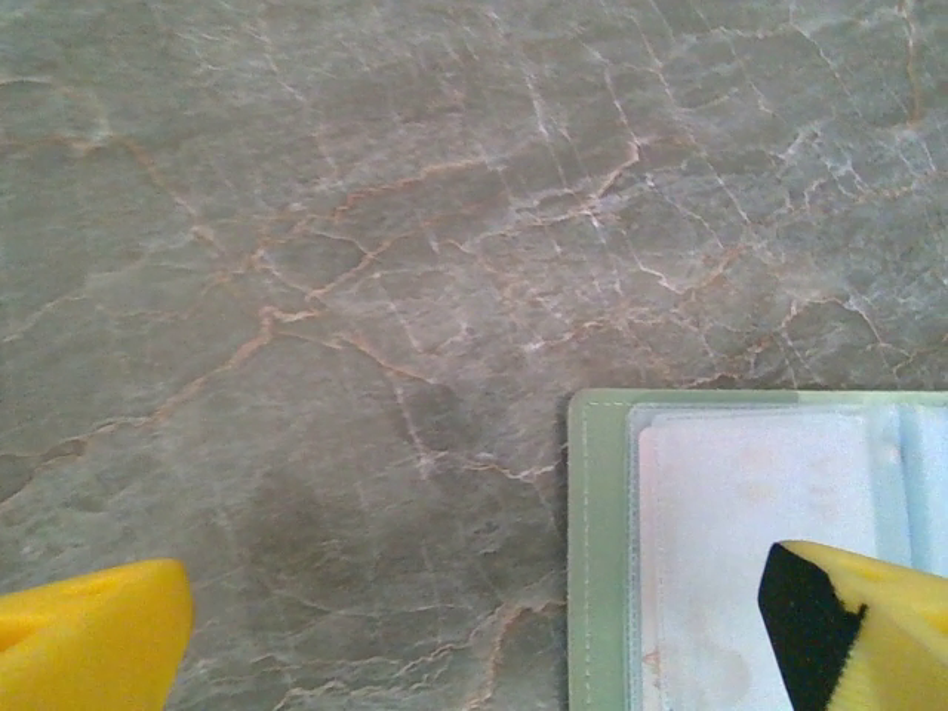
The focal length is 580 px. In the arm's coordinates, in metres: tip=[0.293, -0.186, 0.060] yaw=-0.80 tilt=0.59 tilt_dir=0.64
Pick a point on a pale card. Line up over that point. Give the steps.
Pale card: pixel (741, 504)
Going straight down, the gripper lands at: (460, 525)
Error right in the picture ≈ 0.065 m
Error up in the picture ≈ 0.005 m
Picture right, in the arm's axes = (cos(yaw), sin(yaw)) = (cos(-0.80), sin(-0.80)) = (0.697, -0.717)
Picture up, in the arm's axes = (-sin(yaw), cos(yaw)) = (0.717, 0.697)
Move = error right · picture right + error up · picture up = 0.065 · (0.697, -0.717) + 0.005 · (0.717, 0.697) = (0.049, -0.043) m
New position = tip + move = (0.293, -0.186) + (0.049, -0.043) = (0.342, -0.229) m
Distance to move = √(0.049² + (-0.043)²) = 0.065 m
Already lined up (within 0.02 m)? 0.065 ≥ 0.02, so no
